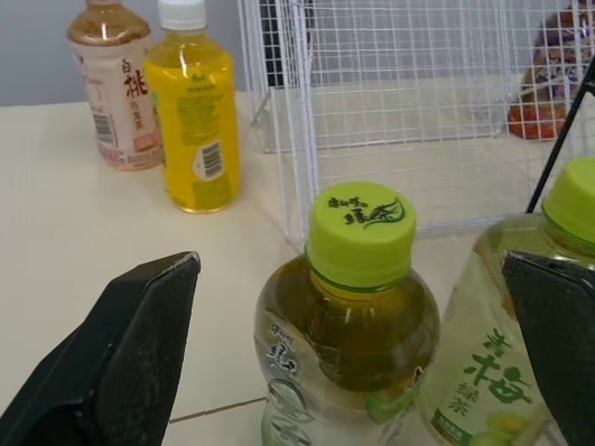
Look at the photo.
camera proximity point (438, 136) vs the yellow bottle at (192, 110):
yellow bottle at (192, 110)
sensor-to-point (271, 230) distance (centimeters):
35.9
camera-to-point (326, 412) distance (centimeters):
14.4
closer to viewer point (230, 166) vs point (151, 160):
point (230, 166)
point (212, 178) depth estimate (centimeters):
34.7
